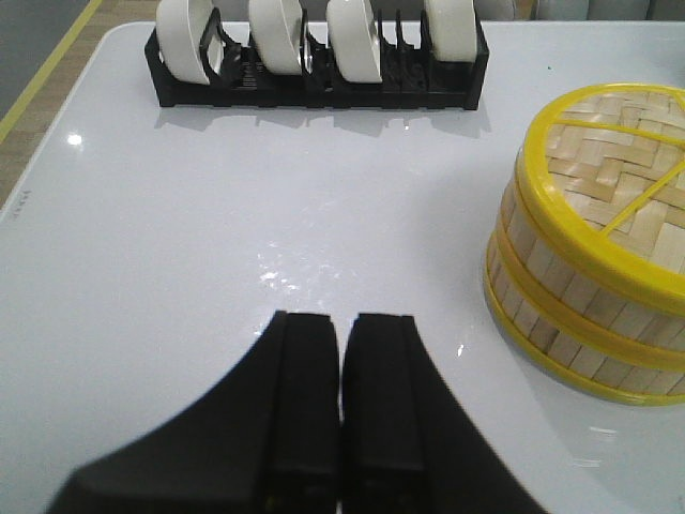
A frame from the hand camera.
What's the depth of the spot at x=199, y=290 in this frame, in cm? 48.3 centimetres
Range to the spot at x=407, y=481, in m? 0.073 metres
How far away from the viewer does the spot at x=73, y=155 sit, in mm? 608 millimetres
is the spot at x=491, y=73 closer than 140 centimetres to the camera Yes
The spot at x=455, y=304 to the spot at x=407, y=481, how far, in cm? 41.1 centimetres
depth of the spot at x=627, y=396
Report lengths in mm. 402 millimetres
